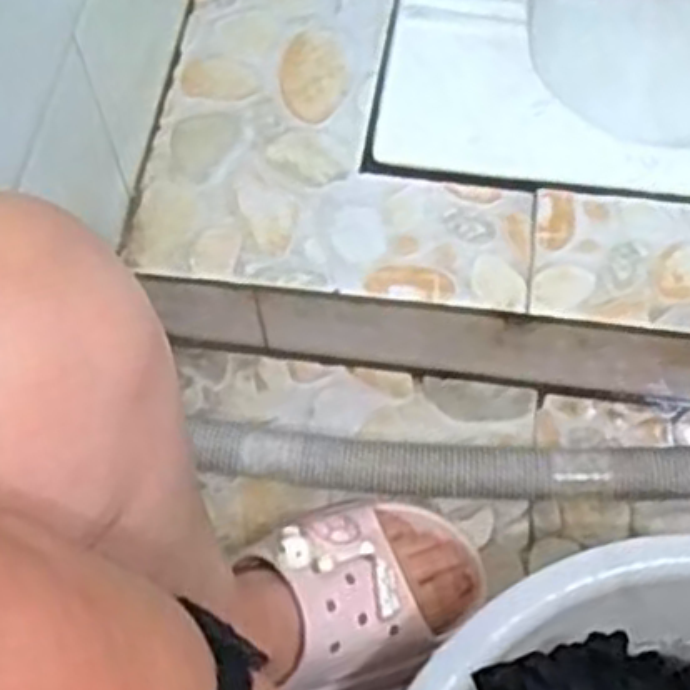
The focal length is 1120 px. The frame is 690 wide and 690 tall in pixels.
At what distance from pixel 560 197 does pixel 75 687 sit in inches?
20.69

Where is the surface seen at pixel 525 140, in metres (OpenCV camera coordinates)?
(0.126, -0.141, 0.758)

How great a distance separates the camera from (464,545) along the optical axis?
72.6cm

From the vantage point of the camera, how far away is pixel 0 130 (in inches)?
20.01

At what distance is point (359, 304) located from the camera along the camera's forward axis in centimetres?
73.0

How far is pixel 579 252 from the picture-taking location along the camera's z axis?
71.9 centimetres

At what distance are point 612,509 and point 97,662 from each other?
20.02 inches

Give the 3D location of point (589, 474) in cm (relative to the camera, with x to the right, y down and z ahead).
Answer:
(16.0, 8.2, 74.3)

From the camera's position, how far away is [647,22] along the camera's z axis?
0.940m

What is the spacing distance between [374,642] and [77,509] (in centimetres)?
34.8

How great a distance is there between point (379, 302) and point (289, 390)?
0.368 ft

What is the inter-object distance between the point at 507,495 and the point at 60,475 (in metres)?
0.454

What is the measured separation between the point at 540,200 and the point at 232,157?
0.211 meters

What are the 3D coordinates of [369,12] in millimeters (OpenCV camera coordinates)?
(18, -250, 817)

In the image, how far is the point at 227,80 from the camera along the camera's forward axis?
0.790 metres

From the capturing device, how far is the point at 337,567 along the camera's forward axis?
66.8 centimetres

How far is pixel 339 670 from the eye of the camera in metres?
0.671

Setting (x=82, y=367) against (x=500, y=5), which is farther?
(x=500, y=5)

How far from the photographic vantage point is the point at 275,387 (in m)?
0.798
